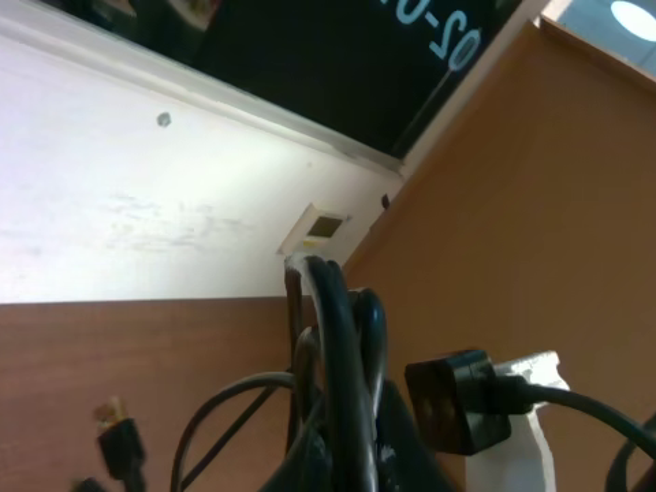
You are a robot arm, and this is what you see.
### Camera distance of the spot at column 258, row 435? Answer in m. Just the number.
0.705

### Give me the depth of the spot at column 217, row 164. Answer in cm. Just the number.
68.1

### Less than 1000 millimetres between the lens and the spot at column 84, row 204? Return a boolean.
True

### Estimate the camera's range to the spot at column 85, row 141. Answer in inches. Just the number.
21.7

